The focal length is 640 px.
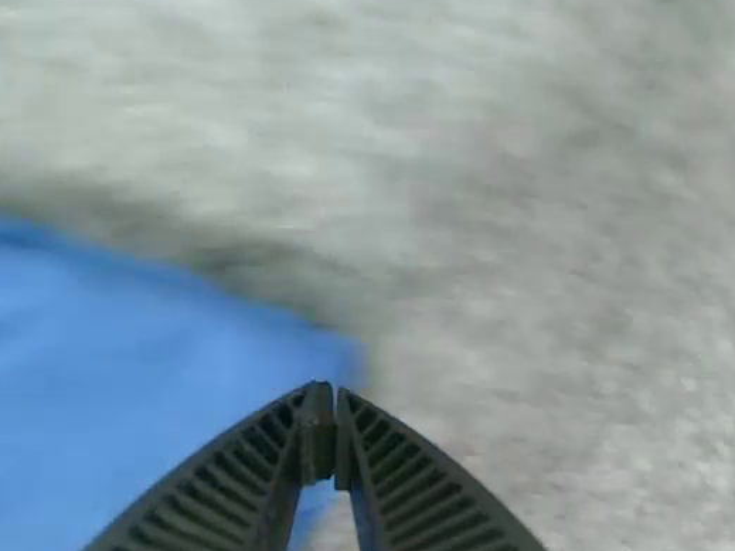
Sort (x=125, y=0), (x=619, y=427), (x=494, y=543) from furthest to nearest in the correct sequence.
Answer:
(x=619, y=427)
(x=125, y=0)
(x=494, y=543)

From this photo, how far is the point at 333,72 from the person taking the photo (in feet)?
0.585

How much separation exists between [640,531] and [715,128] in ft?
0.442

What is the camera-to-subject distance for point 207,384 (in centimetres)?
18.4

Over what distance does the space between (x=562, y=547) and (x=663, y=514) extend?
37mm

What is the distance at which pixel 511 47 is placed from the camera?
0.604ft

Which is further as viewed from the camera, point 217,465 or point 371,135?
point 371,135

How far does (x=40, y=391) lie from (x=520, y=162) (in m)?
0.152

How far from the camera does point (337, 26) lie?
6.94 inches

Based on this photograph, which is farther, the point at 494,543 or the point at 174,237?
the point at 174,237

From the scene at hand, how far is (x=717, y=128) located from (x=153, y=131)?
0.165m

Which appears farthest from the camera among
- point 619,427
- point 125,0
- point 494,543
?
point 619,427

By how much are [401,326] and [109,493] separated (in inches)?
3.92

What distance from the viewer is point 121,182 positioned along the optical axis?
176mm

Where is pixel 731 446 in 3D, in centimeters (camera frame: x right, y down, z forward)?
(12.3, 5.8, 22.0)

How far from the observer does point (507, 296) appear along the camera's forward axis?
19.8 cm

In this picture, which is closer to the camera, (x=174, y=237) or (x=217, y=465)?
(x=217, y=465)

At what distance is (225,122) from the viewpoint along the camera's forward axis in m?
0.177

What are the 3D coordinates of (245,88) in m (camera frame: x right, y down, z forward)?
(-0.033, -0.051, 0.176)

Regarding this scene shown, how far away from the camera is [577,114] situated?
0.191 meters

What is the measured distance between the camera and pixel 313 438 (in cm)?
11.9

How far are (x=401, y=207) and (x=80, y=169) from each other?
0.089 metres

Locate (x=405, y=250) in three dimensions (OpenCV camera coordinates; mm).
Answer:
(11, -8, 191)
